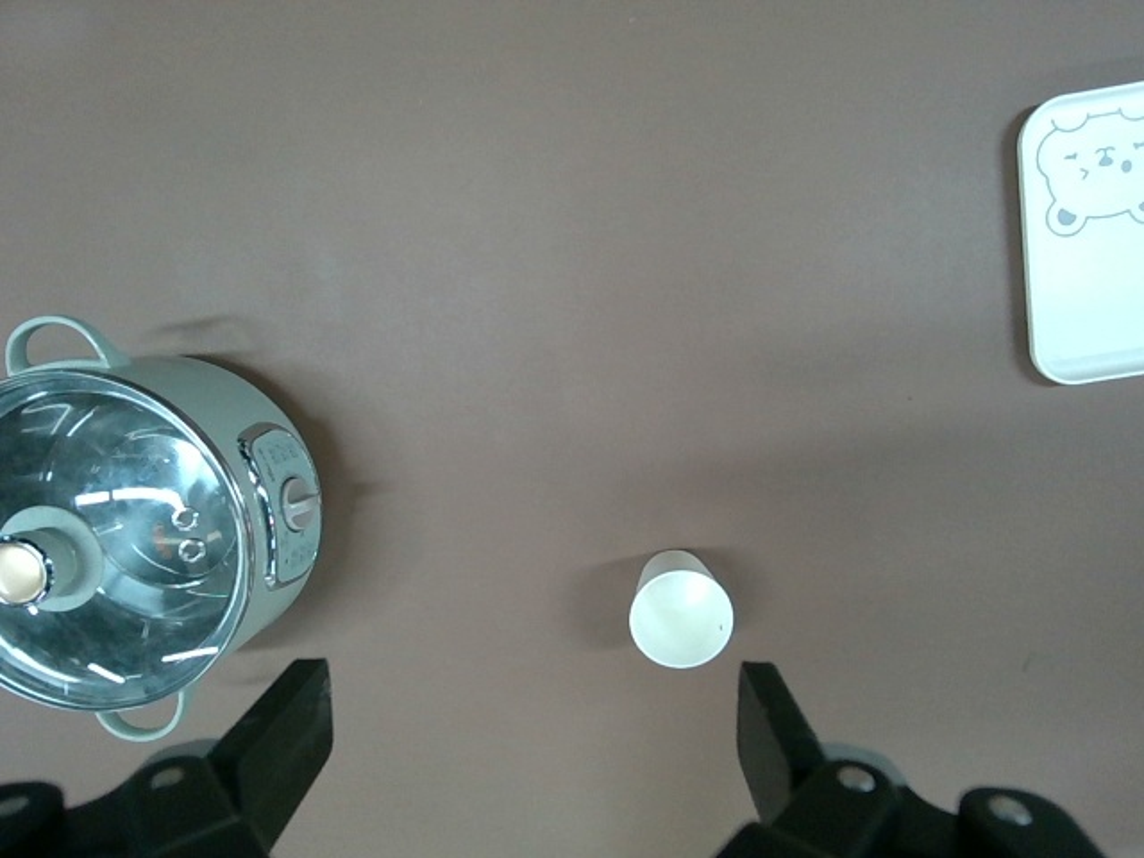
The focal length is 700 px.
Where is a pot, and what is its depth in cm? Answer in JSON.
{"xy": [161, 499], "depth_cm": 51.9}
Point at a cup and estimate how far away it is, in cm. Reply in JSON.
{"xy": [681, 617], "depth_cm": 52.6}
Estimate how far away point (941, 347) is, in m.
0.561
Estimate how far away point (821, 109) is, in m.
0.538
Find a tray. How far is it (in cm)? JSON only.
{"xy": [1082, 142], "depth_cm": 53.0}
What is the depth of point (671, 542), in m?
0.594
